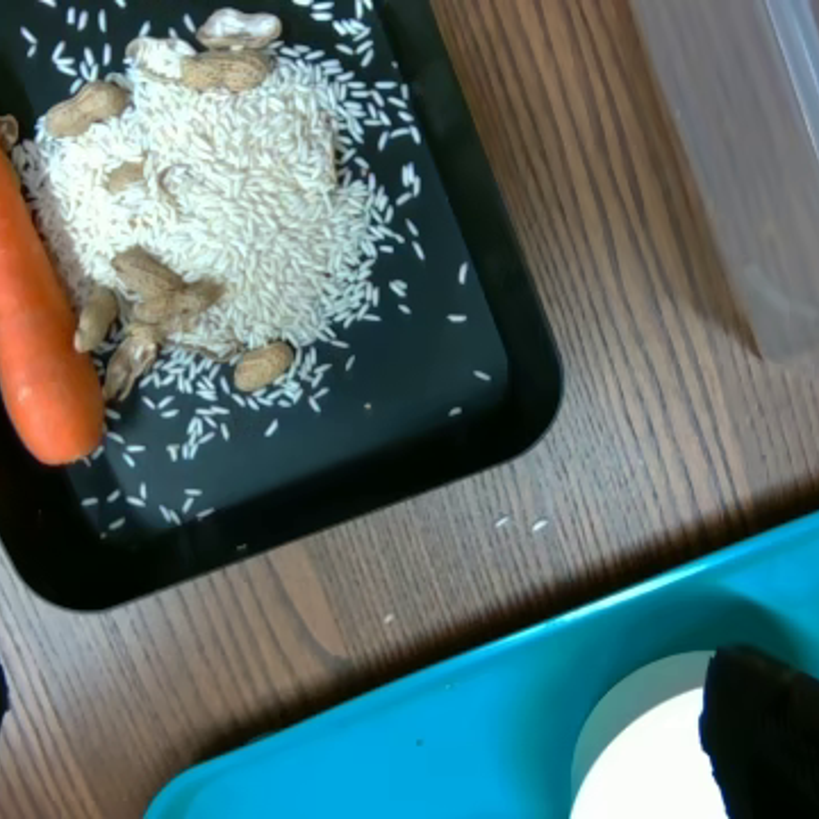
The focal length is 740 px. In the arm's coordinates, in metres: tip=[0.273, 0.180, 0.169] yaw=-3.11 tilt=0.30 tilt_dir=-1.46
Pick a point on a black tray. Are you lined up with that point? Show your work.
Black tray: at (369, 453)
Where the gripper would land: (363, 432)
Offset right in the image ≈ 0.002 m
Offset up in the image ≈ -0.008 m
Image right, in the arm's axes = (cos(yaw), sin(yaw)) = (cos(-3.11), sin(-3.11)) = (-1.000, -0.032)
Image up, in the arm's axes = (-sin(yaw), cos(yaw)) = (0.032, -1.000)
Move = offset right × image right + offset up × image up = 0.002 × (-1.000, -0.032) + (-0.008) × (0.032, -1.000) = (-0.002, 0.008) m
New position = tip + move = (0.273, 0.180) + (-0.002, 0.008) = (0.271, 0.188) m
Distance to move = √((-0.002)² + 0.008²) = 0.008 m
Lined up (within 0.02 m)? 0.008 < 0.02, so yes
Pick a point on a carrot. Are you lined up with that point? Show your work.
Carrot: at (46, 374)
Where the gripper would land: (363, 432)
Offset right in the image ≈ -0.103 m
Offset up in the image ≈ 0.023 m
Image right, in the arm's axes = (cos(yaw), sin(yaw)) = (cos(-3.11), sin(-3.11)) = (-1.000, -0.032)
Image up, in the arm's axes = (-sin(yaw), cos(yaw)) = (0.032, -1.000)
Move = offset right × image right + offset up × image up = -0.103 × (-1.000, -0.032) + 0.023 × (0.032, -1.000) = (0.104, -0.020) m
New position = tip + move = (0.273, 0.180) + (0.104, -0.020) = (0.377, 0.160) m
Distance to move = √(0.104² + (-0.020)²) = 0.106 m
Lined up (within 0.02 m)? 0.106 ≥ 0.02, so no
